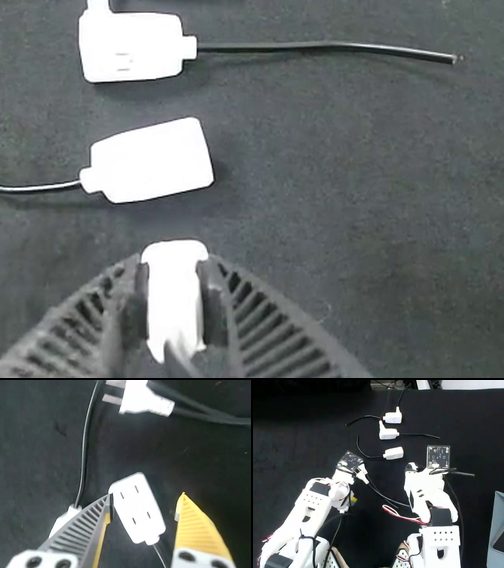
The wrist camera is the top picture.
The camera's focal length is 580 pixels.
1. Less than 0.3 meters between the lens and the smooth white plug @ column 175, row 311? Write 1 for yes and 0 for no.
1
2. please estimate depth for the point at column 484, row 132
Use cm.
26.5 centimeters
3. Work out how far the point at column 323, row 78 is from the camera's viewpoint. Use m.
0.279 meters
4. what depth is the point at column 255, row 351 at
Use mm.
102 millimeters
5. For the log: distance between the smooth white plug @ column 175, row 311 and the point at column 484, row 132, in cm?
19.2 centimeters
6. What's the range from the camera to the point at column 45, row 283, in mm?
237 millimeters
